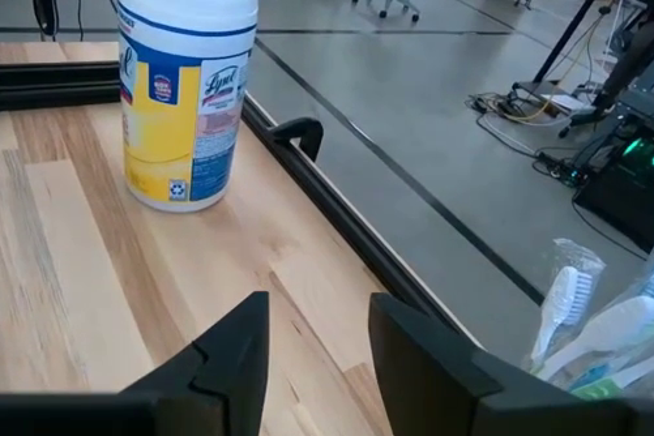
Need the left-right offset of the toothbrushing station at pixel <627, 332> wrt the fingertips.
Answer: Best guess: 14.3cm right.
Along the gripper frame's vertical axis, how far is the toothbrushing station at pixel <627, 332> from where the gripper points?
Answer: The gripper should go 4.9cm down.
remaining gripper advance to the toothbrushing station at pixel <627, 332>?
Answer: Estimated 6.4cm.
